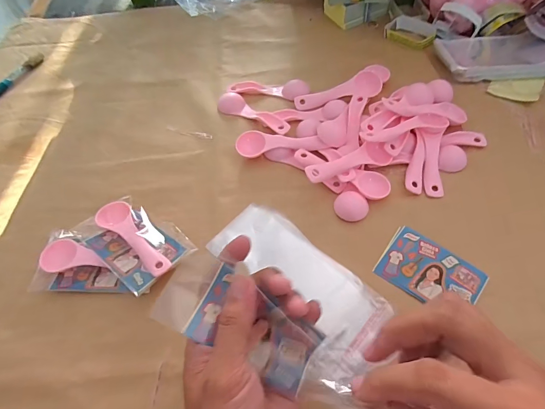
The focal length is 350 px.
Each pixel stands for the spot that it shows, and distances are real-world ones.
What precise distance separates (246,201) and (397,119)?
0.199 meters

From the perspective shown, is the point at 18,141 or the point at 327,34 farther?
the point at 327,34

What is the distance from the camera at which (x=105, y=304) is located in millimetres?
348

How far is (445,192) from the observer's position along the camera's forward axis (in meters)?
0.376

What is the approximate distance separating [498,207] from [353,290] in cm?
18.5

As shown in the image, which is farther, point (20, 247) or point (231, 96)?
point (231, 96)

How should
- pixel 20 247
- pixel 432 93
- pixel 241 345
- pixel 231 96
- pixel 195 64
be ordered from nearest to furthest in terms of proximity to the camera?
pixel 241 345, pixel 20 247, pixel 432 93, pixel 231 96, pixel 195 64

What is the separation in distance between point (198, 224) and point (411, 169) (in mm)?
245

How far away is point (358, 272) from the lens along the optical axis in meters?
0.335

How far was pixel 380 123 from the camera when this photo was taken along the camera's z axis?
399 mm

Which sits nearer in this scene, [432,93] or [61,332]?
[61,332]

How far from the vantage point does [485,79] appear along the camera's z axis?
45.8 centimetres

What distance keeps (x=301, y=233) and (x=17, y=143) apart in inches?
15.46

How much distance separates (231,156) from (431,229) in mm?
242

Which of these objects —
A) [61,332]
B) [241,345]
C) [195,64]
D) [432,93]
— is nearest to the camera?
[241,345]

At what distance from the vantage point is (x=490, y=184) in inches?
14.87

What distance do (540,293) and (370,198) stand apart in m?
0.177

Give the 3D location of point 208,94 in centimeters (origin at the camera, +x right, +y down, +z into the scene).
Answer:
(-8.7, -15.1, 48.8)

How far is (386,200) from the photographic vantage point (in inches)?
14.81

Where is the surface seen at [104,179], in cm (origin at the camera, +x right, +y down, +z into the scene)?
(-19.9, -3.0, 42.9)

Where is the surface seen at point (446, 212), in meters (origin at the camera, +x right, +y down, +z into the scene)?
(0.186, 0.009, 0.364)

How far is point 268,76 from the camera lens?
50.9 cm

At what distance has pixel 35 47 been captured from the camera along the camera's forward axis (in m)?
0.600
